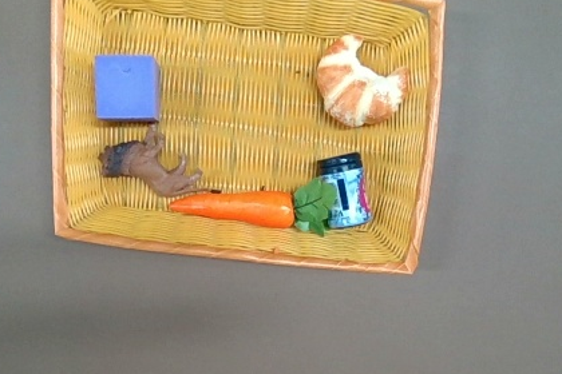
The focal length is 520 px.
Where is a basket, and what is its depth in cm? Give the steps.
Location: (238, 39)
Edges: (53, 96), (435, 136)
Apparent size = sqrt((435 - 53)^2 + (136 - 96)^2) = 384 px
Physical size ≈ 39.3 cm
Depth = focal length * physical size / apparent size = 520 * 39.3 / 384 = 53.2 cm
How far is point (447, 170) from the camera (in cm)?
60.5
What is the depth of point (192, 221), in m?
0.59
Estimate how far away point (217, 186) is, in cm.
60.4
